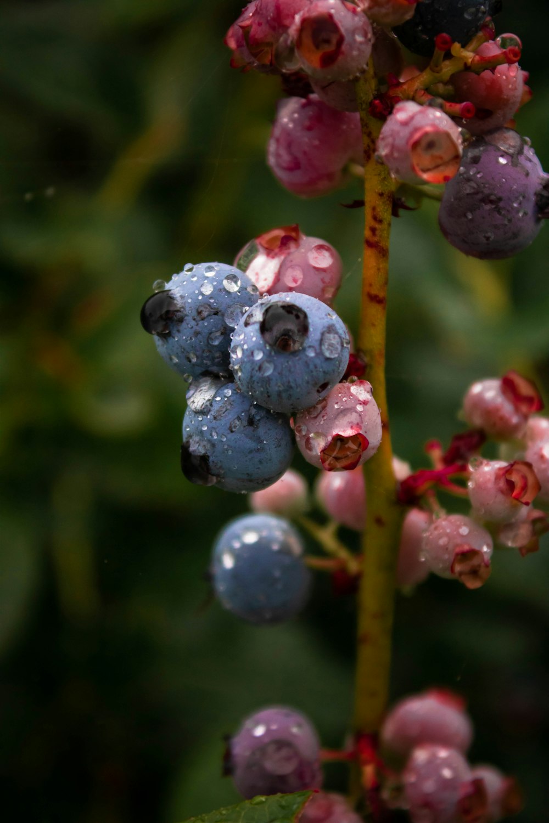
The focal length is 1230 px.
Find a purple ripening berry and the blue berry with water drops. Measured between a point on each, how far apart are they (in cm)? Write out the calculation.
Purple ripening berry: pixel (291, 263), depth ≈ 13.5 cm
Blue berry with water drops: pixel (199, 317), depth ≈ 12.9 cm
Difference in the image plane ≈ 1.2 cm
Depth difference = 13.5 - 12.9 = 0.6 cm
Straight-line distance = √(difference in the image plane² + depth difference²) = √(1.2² + 0.6²) = 1.3 cm
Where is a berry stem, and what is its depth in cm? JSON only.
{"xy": [384, 456], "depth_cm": 14.4}
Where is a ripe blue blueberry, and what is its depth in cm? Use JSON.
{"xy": [289, 351], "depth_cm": 12.3}
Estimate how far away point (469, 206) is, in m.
0.136
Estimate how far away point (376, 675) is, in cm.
15.9
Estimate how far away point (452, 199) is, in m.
0.137
